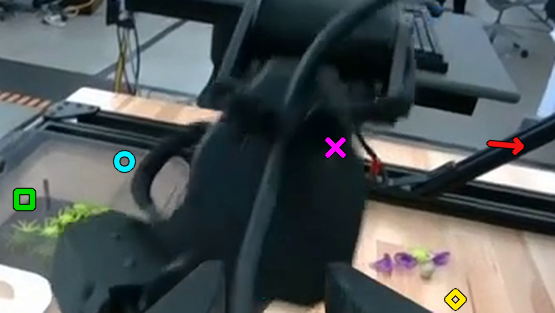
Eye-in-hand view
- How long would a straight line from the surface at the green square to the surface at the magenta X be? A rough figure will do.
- 0.48 metres or so.
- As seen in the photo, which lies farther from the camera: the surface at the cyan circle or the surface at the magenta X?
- The surface at the cyan circle lies farther out.
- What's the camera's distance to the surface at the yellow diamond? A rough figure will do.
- It's 0.50 metres away.
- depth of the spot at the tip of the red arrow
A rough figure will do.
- About 0.59 metres from the camera.
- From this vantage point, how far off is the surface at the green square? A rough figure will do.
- Estimated at 0.54 metres.
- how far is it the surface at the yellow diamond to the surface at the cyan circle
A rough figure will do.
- They're about 0.38 metres apart.
